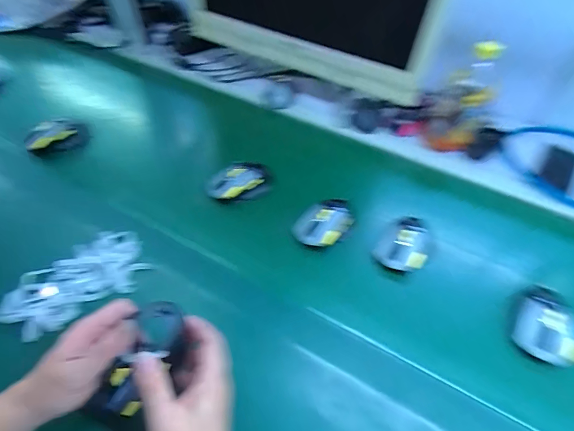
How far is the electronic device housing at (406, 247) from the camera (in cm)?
51.8
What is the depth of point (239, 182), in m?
0.57
